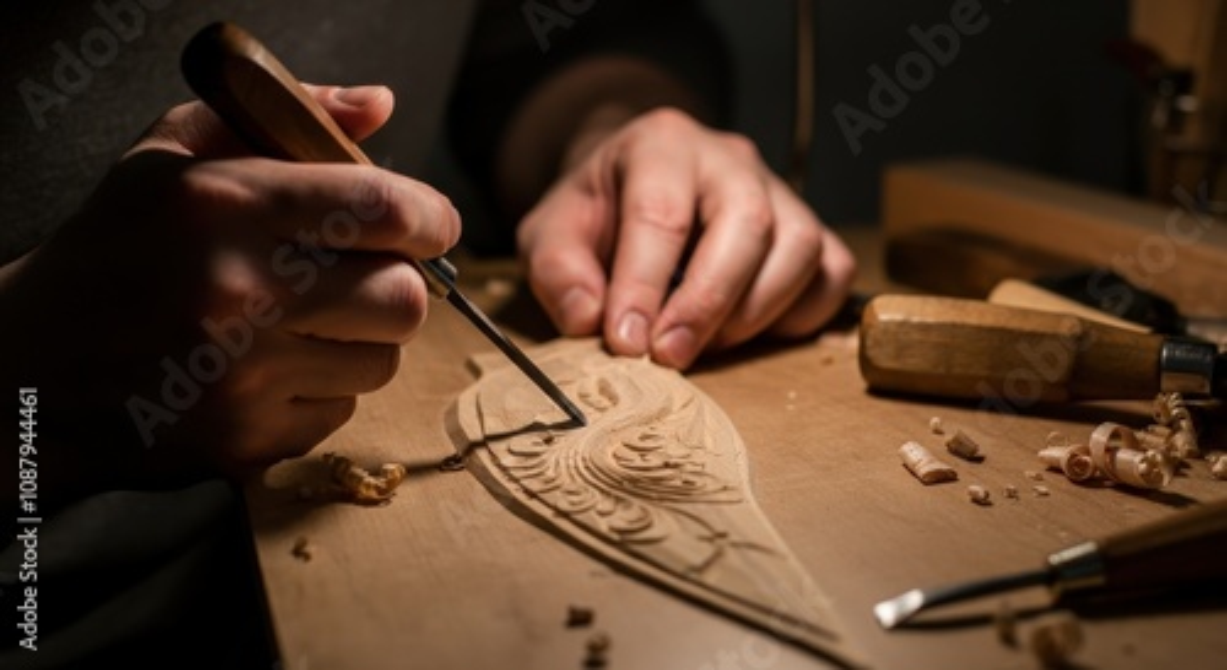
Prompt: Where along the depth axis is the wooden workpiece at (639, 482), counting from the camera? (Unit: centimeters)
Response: About 56.4 centimeters.

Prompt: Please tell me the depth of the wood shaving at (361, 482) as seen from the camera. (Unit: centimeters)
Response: About 56.8 centimeters.

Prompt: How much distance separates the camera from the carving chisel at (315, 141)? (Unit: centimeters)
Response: About 56.2 centimeters.

